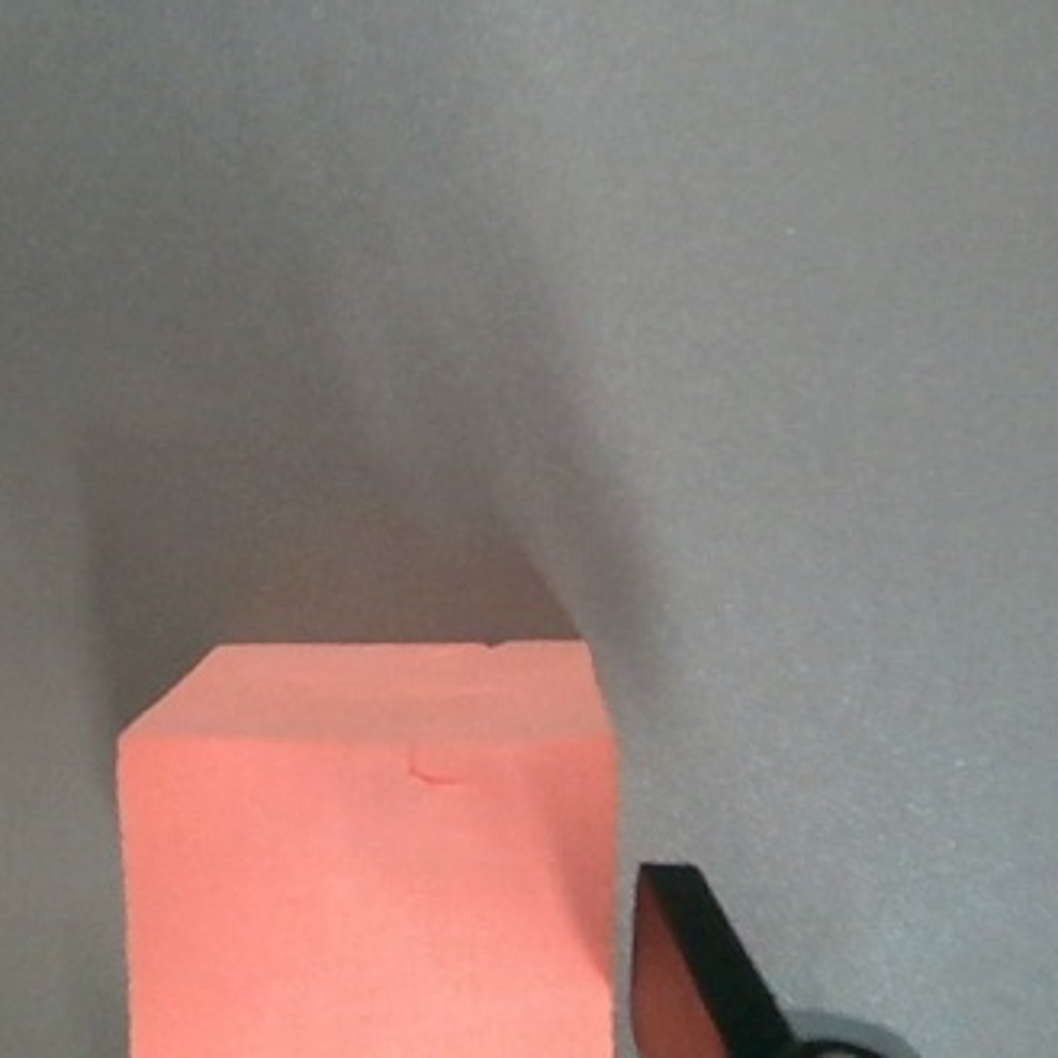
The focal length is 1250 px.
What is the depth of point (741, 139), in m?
0.197
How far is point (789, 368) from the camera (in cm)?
19.7
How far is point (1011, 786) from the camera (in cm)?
19.6
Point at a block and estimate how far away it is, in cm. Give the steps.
Pixel: (374, 914)
Edge pixels: (128, 926), (613, 922)
Span in pixels = √((613 - 128)² + (926 - 922)²) = 485 px
Physical span ≈ 5.8 cm
Distance = focal length × physical span / span in pixels = 1250 × 5.8 / 485 = 14.9 cm
